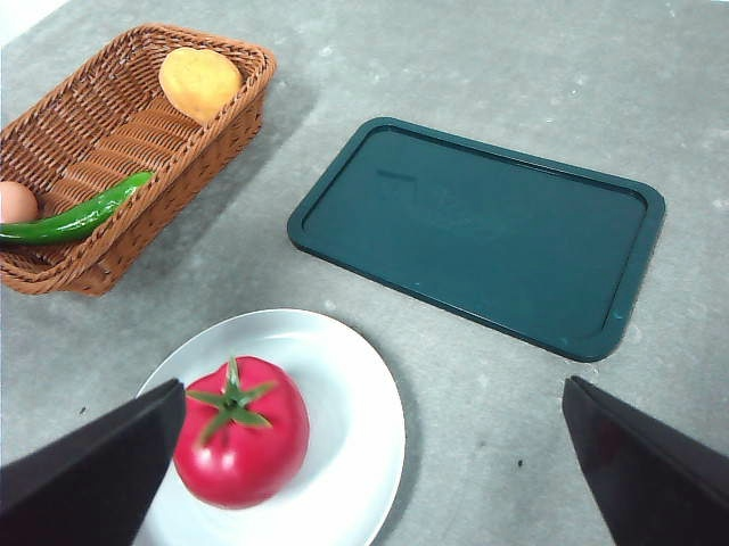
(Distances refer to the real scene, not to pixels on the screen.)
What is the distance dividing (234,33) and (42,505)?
64.0 centimetres

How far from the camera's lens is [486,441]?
0.318m

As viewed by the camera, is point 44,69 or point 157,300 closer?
point 157,300

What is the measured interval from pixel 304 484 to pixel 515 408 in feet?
0.457

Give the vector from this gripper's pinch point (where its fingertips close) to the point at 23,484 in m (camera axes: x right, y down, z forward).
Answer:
(-0.054, 0.003, -0.046)

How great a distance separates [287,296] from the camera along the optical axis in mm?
397

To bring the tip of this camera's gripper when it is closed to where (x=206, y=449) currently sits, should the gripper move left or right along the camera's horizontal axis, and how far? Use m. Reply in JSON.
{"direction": "left", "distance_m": 0.089}

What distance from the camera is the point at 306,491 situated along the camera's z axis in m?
0.313

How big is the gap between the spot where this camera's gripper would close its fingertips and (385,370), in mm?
213

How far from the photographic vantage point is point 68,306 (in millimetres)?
418

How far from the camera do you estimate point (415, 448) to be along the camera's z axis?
1.055ft

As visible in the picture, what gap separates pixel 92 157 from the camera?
0.507 m

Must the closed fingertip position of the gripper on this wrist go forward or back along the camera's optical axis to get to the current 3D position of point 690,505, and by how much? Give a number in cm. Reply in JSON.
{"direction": "back", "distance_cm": 4.3}

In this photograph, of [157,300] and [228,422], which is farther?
[157,300]

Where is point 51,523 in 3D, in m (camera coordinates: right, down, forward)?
(-0.050, 0.039, 0.080)

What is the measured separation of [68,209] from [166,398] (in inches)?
15.31

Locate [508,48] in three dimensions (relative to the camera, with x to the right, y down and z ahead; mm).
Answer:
(140, -231, 534)

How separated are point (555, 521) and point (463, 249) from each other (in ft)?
0.632

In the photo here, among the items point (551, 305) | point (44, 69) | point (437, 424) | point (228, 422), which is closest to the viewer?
point (228, 422)

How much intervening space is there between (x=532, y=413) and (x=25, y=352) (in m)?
0.378

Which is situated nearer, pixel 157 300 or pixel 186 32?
pixel 157 300

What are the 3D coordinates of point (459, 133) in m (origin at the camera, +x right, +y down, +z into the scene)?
(0.079, -0.127, 0.473)

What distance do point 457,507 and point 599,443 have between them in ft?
0.724

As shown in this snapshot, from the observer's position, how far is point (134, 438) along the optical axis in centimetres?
10.1

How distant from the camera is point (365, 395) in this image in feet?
1.102

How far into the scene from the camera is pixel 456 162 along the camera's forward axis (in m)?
0.449

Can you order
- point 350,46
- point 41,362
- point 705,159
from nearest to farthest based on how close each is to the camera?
point 41,362, point 705,159, point 350,46
